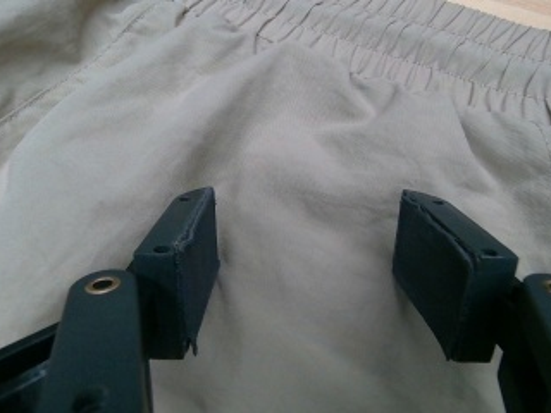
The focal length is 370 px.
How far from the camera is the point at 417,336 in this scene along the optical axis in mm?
98

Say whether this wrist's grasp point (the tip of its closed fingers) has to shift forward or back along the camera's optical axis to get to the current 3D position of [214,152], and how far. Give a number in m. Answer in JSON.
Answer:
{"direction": "forward", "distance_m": 0.031}

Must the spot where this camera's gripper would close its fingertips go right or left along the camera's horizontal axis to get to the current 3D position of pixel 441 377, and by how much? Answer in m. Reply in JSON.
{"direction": "right", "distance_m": 0.033}

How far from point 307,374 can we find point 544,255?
83 mm

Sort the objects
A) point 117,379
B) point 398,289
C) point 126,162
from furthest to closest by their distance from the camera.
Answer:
point 126,162
point 398,289
point 117,379

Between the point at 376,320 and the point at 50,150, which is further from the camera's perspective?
the point at 50,150

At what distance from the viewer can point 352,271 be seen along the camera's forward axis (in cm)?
10.8

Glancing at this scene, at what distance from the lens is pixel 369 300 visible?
0.103 m

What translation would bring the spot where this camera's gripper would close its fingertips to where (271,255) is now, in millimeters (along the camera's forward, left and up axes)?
(0, 10, -6)

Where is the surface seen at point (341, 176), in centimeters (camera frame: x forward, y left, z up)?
(12.9, -2.3, 1.0)

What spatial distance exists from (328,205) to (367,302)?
3.5cm

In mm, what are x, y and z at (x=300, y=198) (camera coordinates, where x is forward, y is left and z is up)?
(125, -8, 3)

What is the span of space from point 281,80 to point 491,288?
0.424 feet

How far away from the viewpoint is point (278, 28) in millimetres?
194

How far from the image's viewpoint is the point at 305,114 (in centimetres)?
16.1

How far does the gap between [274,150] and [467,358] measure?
9.2 centimetres

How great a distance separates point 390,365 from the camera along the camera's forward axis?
0.096 m

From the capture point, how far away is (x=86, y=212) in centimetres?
12.0

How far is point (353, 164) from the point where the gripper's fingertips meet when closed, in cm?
4.0

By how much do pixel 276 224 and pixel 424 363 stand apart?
0.188 ft

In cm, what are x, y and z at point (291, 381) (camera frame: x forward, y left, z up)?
(9.3, -0.4, -4.4)

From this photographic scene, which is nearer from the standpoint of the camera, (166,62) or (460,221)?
(460,221)

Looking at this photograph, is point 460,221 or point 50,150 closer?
point 460,221

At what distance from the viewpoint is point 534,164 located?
0.141 m

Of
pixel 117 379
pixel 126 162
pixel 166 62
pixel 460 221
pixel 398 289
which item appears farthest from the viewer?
pixel 166 62

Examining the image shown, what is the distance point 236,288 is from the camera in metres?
0.106

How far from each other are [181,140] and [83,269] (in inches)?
2.31
